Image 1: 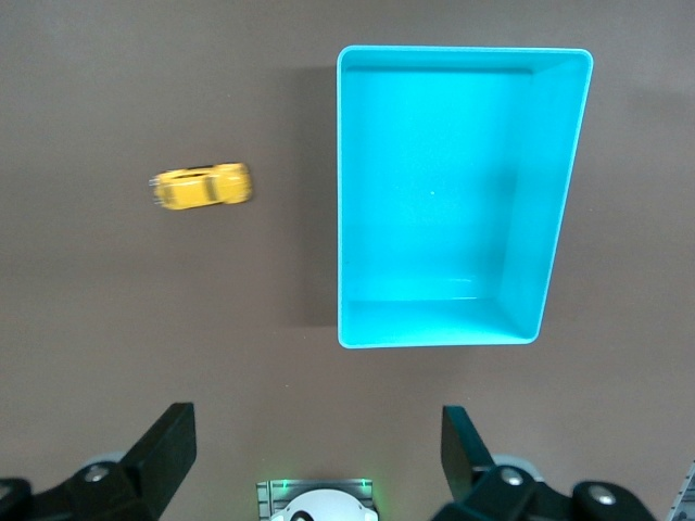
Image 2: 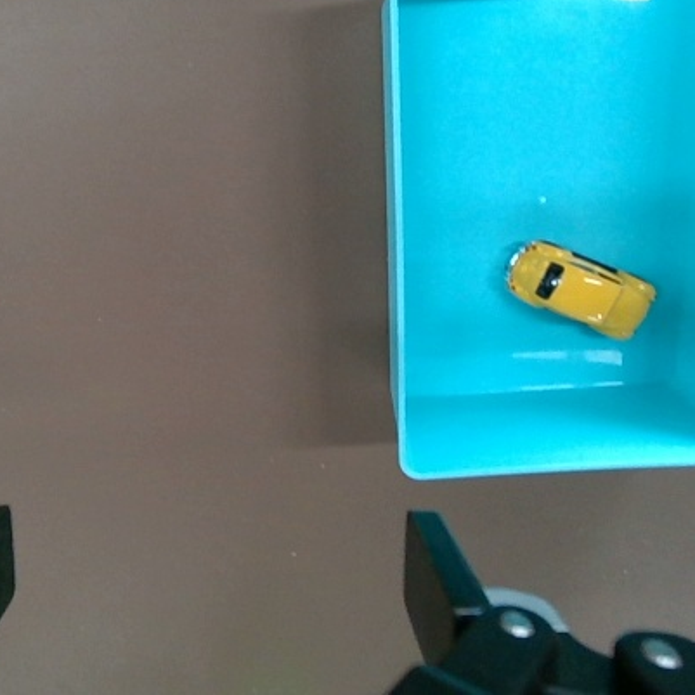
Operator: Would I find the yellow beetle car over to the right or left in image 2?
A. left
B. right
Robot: B
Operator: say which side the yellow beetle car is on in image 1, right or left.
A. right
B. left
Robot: B
